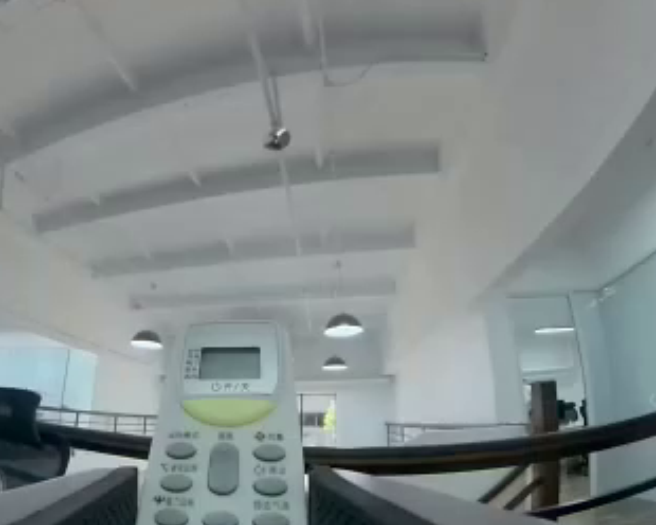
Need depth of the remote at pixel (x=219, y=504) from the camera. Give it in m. 0.08
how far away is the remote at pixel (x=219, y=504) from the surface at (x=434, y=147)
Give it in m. 4.13
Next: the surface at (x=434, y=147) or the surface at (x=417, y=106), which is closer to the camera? surface at (x=417, y=106)
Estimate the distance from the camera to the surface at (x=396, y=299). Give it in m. 6.27
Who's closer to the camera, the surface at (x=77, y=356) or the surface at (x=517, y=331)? surface at (x=517, y=331)
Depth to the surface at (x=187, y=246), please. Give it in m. 4.83
